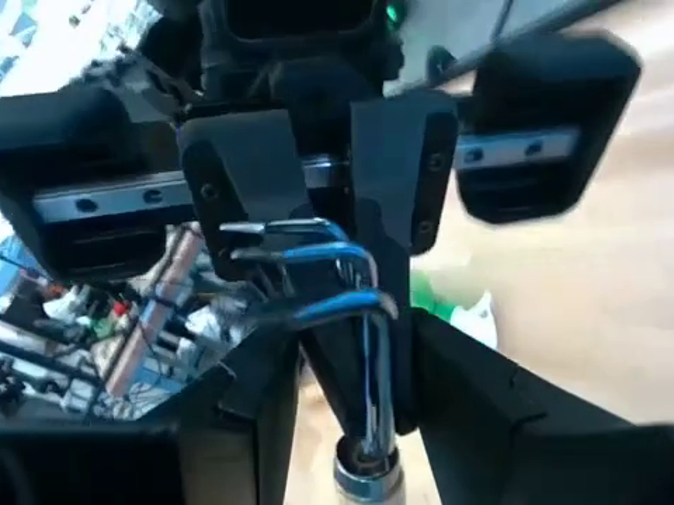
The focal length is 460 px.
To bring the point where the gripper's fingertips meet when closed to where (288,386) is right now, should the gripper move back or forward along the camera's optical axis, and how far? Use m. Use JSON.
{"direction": "back", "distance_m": 0.026}

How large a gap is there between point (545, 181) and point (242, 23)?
0.118 m

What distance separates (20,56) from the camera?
3.461 metres

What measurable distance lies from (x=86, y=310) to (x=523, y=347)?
8.407 feet

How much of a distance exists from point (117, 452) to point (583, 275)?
1.424 ft

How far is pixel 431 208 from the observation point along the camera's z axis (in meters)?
0.140

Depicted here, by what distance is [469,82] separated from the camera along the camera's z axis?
69.9cm

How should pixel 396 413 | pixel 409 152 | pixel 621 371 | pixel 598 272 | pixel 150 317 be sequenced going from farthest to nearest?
pixel 150 317 → pixel 598 272 → pixel 621 371 → pixel 409 152 → pixel 396 413

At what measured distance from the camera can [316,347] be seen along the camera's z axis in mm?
98

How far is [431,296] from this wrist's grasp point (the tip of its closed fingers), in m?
0.391

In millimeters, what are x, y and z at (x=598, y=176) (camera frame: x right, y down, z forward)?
(245, -72, 437)

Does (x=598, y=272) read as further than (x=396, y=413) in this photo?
Yes

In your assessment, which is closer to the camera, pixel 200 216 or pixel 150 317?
pixel 200 216

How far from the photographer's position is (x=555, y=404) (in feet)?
0.211

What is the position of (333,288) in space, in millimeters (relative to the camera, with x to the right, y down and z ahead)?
(-1, 8, 103)

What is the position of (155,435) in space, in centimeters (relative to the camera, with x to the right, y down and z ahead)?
(-1.4, 1.4, 3.5)

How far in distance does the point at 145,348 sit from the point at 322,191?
1.778m

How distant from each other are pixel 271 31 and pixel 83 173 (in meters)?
0.071

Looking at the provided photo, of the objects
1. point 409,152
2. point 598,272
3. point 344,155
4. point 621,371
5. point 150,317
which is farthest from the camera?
point 150,317

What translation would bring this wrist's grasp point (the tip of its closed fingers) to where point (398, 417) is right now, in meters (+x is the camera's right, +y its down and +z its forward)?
(0.008, 0.016, -0.015)

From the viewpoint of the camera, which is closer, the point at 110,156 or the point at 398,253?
the point at 398,253

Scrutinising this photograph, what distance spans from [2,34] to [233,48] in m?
4.464

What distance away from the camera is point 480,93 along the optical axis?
144 mm

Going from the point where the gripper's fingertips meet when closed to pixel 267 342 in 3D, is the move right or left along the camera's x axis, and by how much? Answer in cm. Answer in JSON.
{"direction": "left", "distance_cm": 1.8}

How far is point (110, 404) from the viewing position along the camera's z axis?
5.588 ft

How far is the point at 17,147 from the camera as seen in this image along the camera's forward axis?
0.112 metres

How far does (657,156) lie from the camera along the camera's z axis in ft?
1.313
